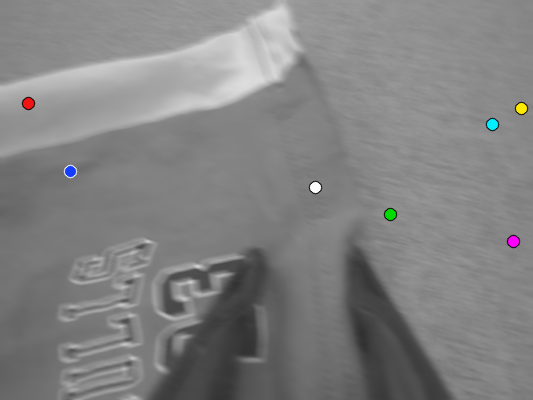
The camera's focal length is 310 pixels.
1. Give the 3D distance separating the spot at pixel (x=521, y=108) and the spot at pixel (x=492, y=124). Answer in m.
0.015 m
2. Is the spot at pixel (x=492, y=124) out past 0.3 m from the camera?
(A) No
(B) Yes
A
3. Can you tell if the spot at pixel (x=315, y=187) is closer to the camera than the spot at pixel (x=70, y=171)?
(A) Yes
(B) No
A
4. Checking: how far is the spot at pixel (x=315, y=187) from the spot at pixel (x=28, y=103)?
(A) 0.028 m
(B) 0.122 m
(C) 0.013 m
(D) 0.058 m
B
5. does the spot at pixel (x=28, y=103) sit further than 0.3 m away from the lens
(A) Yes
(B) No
B
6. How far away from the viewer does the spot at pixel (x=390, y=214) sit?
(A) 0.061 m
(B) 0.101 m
B
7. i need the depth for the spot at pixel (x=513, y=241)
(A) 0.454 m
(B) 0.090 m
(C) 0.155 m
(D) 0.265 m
B
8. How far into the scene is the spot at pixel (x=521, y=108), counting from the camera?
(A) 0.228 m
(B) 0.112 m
B
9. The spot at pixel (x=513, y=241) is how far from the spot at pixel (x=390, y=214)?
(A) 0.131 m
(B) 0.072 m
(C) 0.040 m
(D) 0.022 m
C
